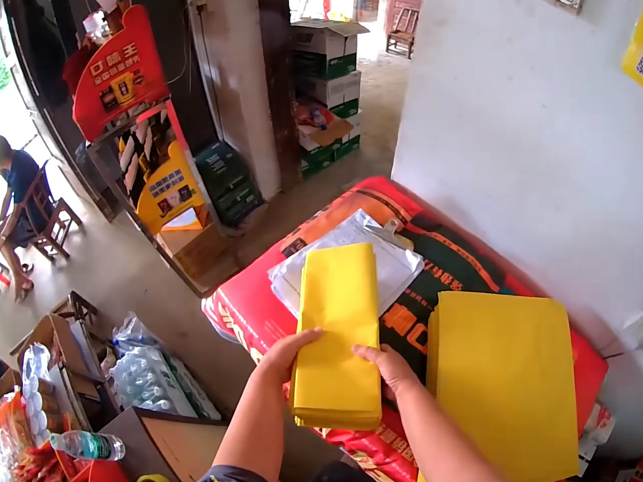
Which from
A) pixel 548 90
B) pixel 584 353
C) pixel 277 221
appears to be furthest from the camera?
pixel 277 221

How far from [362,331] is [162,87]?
0.932 meters

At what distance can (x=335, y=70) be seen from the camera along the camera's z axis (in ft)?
5.367

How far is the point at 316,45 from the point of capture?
1.424 m

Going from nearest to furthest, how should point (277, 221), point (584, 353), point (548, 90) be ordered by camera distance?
point (548, 90) < point (584, 353) < point (277, 221)

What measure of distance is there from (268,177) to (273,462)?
1548 millimetres

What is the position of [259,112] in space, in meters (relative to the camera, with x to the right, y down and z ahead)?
(-0.319, -0.636, 1.432)

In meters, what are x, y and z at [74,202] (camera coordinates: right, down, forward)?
(-1.869, -0.288, 1.762)

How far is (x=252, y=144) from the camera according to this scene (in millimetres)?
1554

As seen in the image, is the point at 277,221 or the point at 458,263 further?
the point at 277,221

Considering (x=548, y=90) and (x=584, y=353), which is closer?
(x=548, y=90)

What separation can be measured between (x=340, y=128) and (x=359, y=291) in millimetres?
1337

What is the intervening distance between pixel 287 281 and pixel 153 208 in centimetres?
72.4

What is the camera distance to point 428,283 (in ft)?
2.251

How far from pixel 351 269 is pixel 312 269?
0.079 metres

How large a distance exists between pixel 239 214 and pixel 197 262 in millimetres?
381

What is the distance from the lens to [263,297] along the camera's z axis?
2.292 feet

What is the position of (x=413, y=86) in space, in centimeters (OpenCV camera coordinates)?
(19.8, -35.1, 61.6)

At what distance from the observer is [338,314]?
55.9 cm

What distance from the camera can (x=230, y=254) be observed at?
1522 mm

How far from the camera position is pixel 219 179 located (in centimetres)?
176.2

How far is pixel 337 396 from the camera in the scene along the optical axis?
0.444m

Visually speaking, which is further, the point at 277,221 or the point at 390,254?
the point at 277,221
